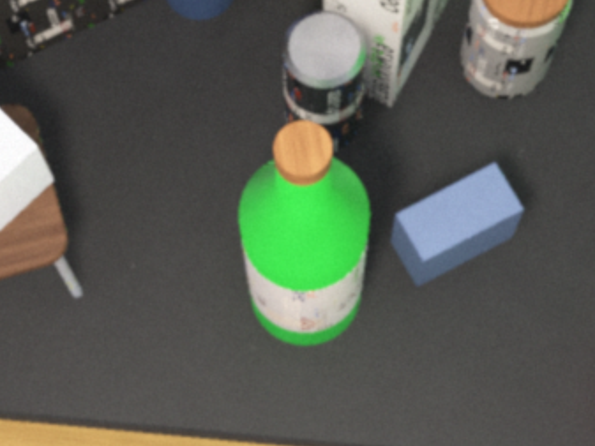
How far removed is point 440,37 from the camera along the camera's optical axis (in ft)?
3.888

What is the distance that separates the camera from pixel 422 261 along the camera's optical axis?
1.070 metres

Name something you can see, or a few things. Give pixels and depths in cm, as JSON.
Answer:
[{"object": "jar", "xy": [516, 18], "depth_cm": 104.4}]

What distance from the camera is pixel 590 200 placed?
114.9 cm

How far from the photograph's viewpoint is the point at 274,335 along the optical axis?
112.3 centimetres

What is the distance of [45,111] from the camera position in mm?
1172

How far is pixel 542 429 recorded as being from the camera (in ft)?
3.620

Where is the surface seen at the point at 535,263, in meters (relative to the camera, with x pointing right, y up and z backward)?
(0.163, -0.028, -1.136)

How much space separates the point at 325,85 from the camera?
103.5 cm

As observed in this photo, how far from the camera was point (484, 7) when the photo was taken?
1.063m
